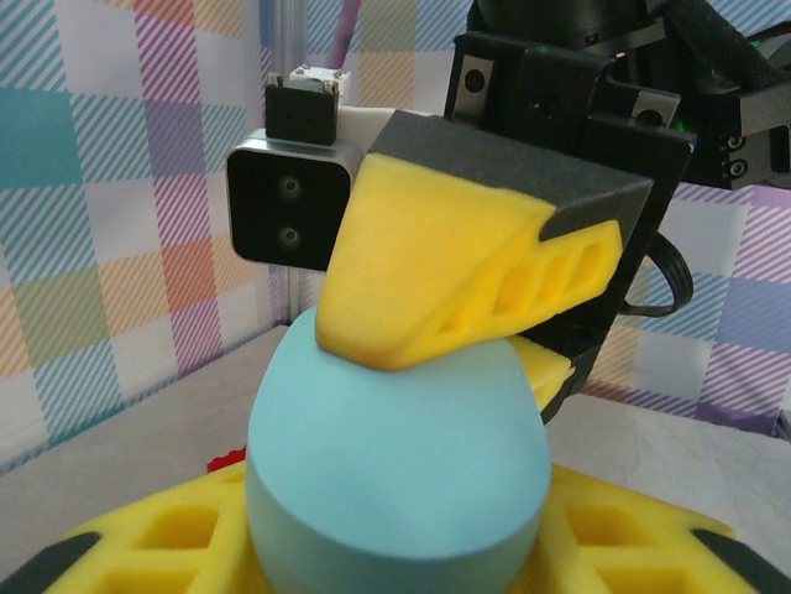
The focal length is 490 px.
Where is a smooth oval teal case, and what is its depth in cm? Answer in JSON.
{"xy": [402, 482], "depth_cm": 6.0}
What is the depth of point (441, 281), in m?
0.07
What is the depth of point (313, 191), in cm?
15.7
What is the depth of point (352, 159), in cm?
15.6
